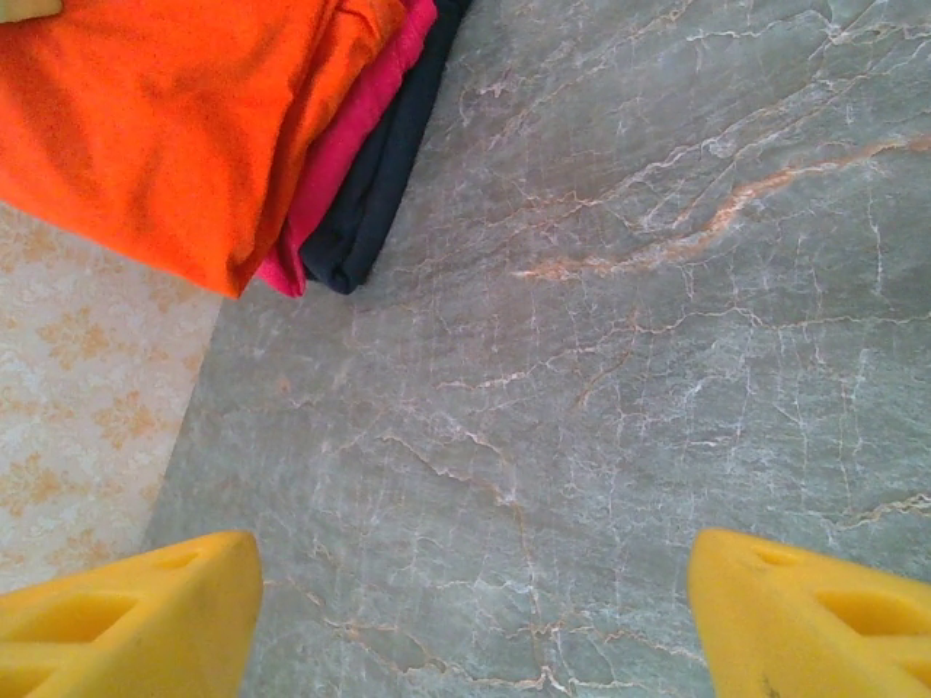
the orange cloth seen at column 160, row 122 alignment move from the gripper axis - left 15 centimeters; up 5 centimeters
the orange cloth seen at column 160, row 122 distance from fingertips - 27 centimeters
